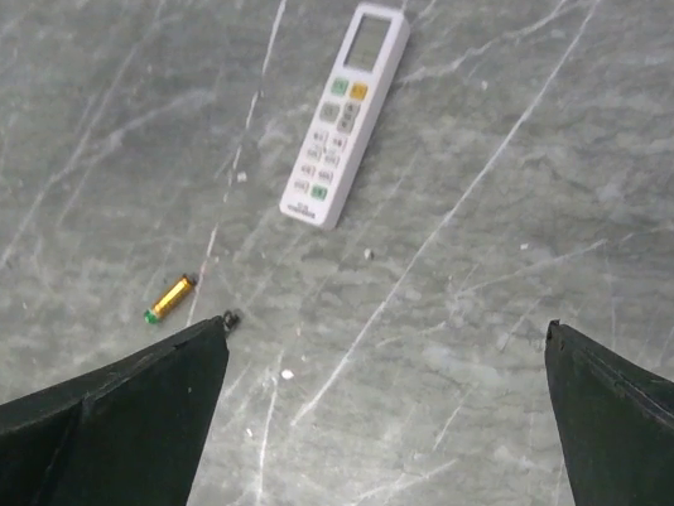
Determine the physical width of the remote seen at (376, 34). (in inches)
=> ~1.5 inches
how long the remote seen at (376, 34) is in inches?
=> ~5.9 inches
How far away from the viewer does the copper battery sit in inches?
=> ~14.9 inches
